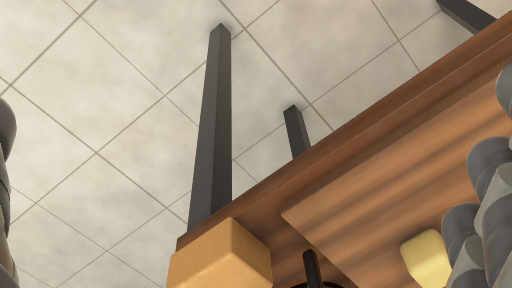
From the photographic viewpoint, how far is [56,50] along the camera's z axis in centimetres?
127.7

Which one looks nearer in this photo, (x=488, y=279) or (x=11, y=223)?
(x=488, y=279)

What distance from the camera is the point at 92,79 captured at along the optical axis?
1330mm

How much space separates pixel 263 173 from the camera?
1548 millimetres

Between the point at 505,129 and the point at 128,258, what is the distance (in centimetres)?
155.6

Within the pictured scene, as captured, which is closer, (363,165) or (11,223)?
(363,165)

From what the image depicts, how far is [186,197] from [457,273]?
147.7 cm

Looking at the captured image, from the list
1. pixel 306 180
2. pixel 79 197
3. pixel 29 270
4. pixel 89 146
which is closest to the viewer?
pixel 306 180

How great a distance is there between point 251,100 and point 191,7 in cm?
33.3

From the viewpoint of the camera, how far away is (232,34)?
1.276 m

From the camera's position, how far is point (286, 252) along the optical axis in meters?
0.558

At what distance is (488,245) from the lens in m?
0.121

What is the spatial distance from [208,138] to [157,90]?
65.9cm

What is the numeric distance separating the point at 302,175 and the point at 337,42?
2.934 feet

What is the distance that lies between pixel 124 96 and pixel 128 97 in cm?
1.2

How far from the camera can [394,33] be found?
4.257ft

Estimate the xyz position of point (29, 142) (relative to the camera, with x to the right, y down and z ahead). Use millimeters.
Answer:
(-726, -5, 1436)

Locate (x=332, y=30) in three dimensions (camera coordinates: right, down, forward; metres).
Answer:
(0.219, -0.325, 1.284)

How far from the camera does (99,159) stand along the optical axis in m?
1.484

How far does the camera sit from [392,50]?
132.6cm

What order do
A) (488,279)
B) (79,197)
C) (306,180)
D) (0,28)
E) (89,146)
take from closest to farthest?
(488,279), (306,180), (0,28), (89,146), (79,197)

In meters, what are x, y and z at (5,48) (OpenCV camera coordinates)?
(-0.708, -0.270, 1.266)
